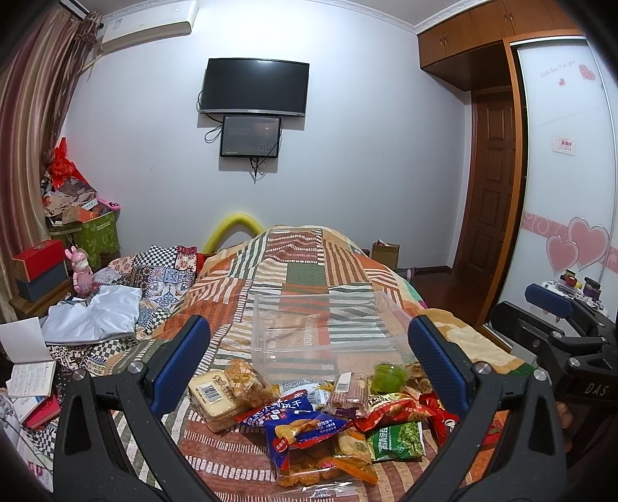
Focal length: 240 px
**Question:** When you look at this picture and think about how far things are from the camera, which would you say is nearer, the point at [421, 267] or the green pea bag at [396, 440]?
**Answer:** The green pea bag at [396, 440]

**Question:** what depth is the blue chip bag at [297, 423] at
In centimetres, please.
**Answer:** ~17.8cm

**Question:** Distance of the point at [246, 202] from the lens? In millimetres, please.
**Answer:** ~1640mm

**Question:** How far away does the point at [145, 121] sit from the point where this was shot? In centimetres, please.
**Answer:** ~123.5cm

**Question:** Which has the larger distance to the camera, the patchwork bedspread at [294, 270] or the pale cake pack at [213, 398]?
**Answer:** The patchwork bedspread

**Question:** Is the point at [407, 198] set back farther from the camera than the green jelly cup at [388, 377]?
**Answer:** Yep

